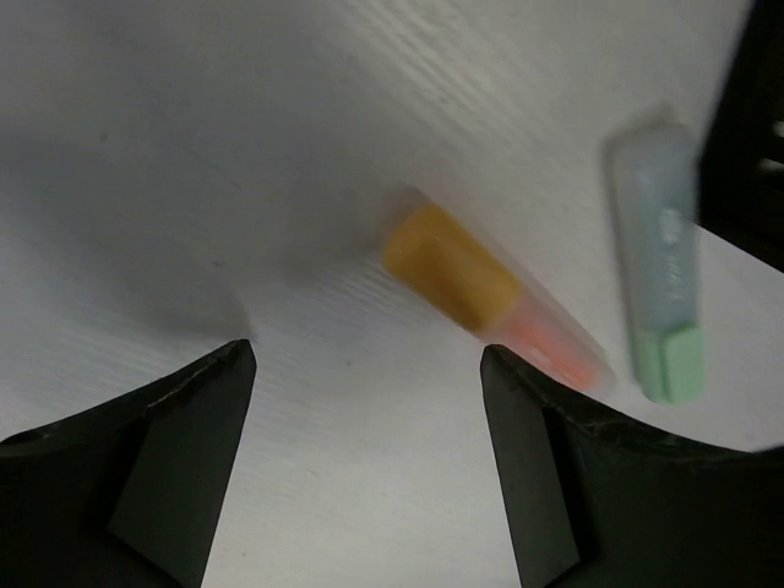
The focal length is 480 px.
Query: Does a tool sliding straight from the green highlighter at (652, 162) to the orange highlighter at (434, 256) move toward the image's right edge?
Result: no
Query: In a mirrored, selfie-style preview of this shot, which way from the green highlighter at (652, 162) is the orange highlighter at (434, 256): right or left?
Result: right
